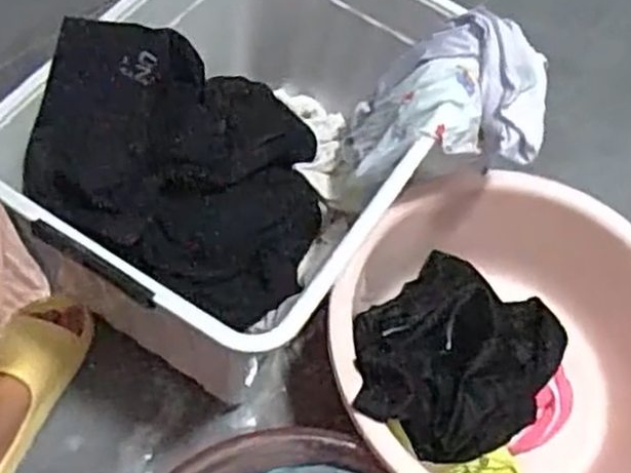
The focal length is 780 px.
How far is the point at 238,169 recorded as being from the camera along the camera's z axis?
880mm

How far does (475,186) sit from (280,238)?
232 mm

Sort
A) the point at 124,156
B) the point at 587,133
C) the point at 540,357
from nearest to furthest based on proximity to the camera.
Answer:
the point at 124,156 < the point at 540,357 < the point at 587,133

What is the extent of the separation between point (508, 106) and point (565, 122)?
20.16 inches

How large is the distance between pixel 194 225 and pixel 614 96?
0.742 metres

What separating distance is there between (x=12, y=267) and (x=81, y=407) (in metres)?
0.303

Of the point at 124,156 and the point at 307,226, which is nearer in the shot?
the point at 124,156

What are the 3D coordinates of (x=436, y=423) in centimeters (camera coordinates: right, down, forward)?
(12.0, 18.5, 77.1)

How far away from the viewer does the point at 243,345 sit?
1.955 feet

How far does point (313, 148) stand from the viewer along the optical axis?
0.942 m

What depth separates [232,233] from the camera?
878mm

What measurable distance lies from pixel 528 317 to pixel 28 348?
0.540 metres

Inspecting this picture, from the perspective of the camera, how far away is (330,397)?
88.9 cm

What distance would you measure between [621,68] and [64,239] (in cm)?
97.7

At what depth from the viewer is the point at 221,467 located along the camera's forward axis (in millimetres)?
745

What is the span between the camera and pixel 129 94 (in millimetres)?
751

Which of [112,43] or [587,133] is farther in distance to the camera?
[587,133]

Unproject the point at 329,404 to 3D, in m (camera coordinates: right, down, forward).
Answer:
(0.016, 0.192, 0.890)

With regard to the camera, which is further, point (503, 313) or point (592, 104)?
point (592, 104)

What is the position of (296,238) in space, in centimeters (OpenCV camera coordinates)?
(-2.3, 0.2, 91.9)

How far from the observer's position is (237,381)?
33.14 inches

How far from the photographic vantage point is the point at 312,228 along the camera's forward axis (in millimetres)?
928

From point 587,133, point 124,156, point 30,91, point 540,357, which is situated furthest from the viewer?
point 587,133
